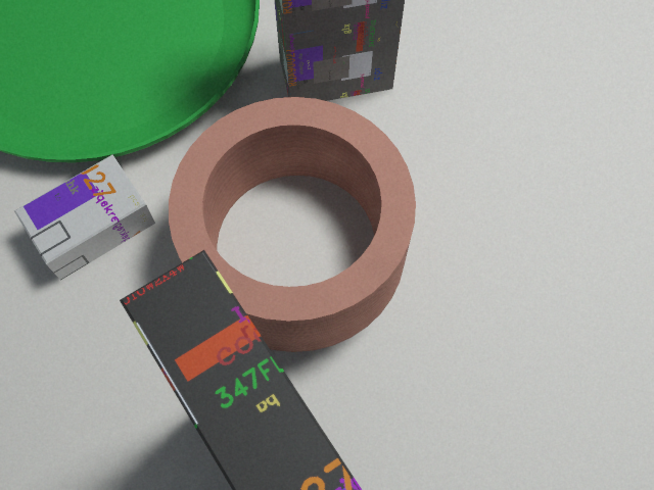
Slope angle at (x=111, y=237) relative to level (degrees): 90
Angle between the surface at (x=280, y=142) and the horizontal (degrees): 90
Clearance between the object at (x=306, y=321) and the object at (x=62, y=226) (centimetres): 1.7
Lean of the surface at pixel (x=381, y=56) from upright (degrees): 0
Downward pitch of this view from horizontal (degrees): 67
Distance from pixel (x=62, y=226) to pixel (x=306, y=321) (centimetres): 12.5
